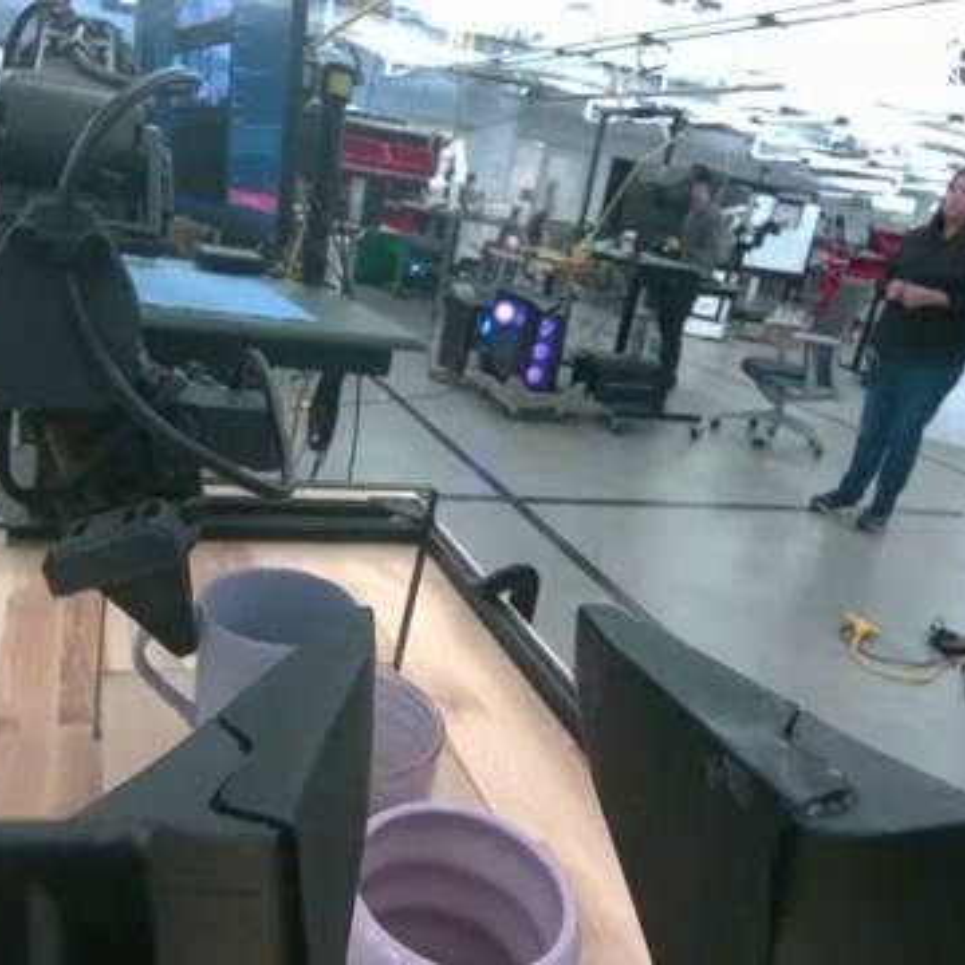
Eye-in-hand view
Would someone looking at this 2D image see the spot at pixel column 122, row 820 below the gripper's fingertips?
yes
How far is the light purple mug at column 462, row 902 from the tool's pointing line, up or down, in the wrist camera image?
down 203 mm
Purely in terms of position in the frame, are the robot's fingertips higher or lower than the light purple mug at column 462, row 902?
higher
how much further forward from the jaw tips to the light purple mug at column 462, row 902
153 mm
